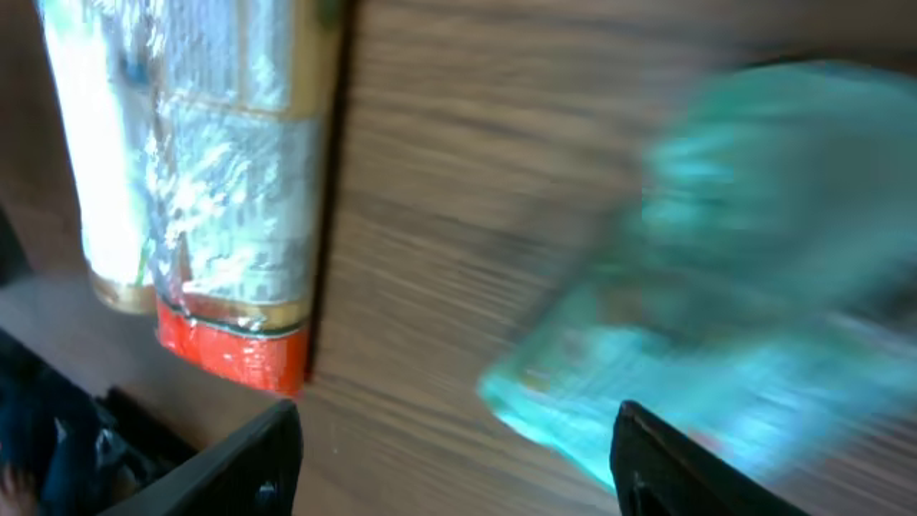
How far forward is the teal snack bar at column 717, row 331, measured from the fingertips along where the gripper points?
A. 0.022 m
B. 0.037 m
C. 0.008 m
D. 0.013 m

B

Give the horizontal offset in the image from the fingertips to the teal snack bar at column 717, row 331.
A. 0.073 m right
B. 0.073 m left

A

